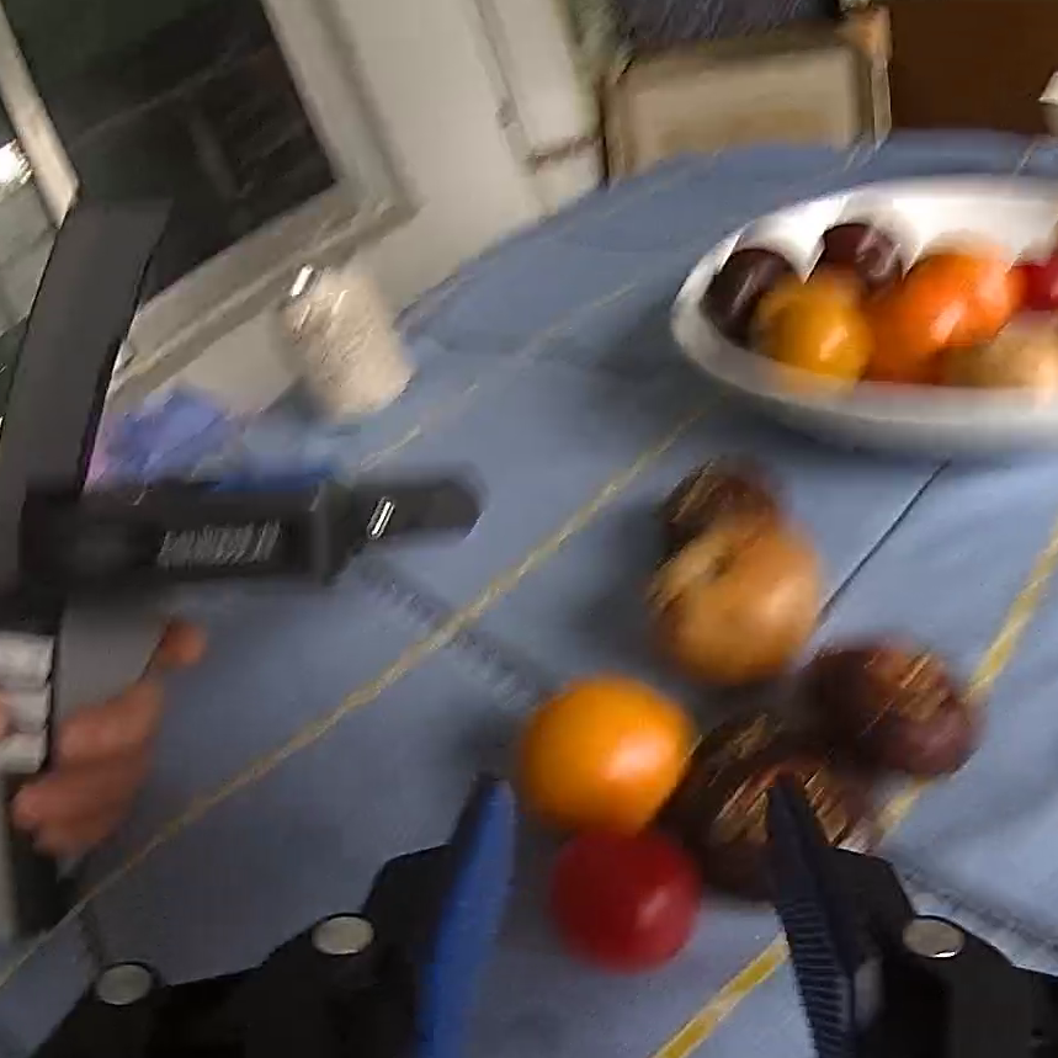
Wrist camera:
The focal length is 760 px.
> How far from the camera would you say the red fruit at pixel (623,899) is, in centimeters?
The camera is 13.8 cm from the red fruit at pixel (623,899).
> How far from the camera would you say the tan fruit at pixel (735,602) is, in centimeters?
The camera is 18.3 cm from the tan fruit at pixel (735,602).
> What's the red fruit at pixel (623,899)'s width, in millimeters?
Close to 30 mm.
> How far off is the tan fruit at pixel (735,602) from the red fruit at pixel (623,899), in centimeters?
Straight line: 7.7 cm.
